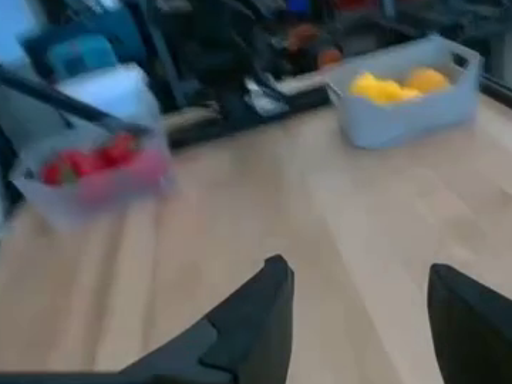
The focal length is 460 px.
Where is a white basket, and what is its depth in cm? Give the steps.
Pixel: (379, 125)
Endpoints: (339, 112), (479, 70)
Apparent size = √((479 - 339)² + (112 - 70)²) = 146 px
Physical size ≈ 19.0 cm
Depth = focal length · physical size / apparent size = 460 · 19.0 / 146 = 59.9 cm
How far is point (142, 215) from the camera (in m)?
0.597
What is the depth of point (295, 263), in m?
0.454
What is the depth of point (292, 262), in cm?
45.6
